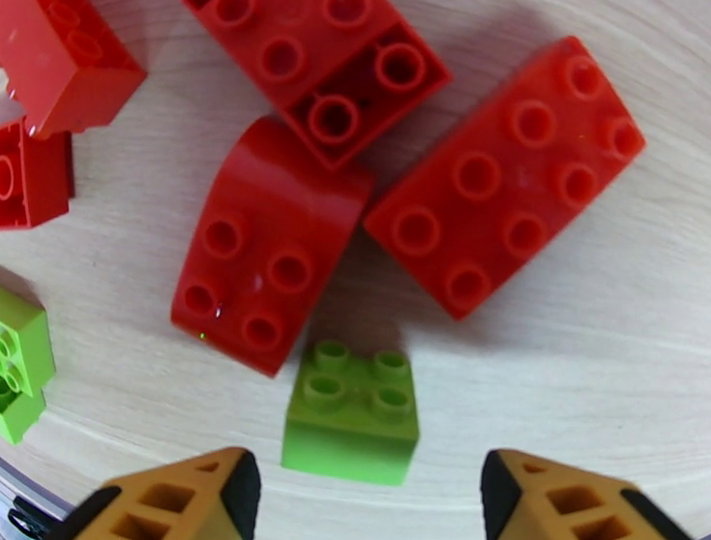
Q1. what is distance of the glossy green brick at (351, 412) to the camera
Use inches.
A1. About 3.6 inches from the camera.

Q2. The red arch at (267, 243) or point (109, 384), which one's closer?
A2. The red arch at (267, 243), it seems.

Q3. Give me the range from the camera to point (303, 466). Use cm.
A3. I'd estimate 9.1 centimeters.

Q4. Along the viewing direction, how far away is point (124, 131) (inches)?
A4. It's roughly 3.8 inches from the lens.

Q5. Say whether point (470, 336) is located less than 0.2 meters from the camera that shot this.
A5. Yep.

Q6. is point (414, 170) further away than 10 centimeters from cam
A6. Nope.

